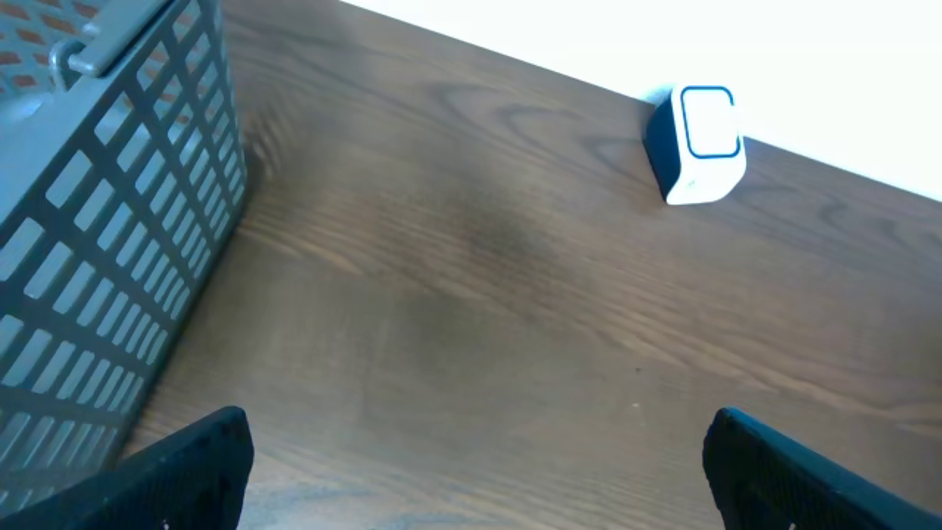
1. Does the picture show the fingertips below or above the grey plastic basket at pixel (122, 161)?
Below
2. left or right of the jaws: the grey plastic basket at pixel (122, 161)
Left
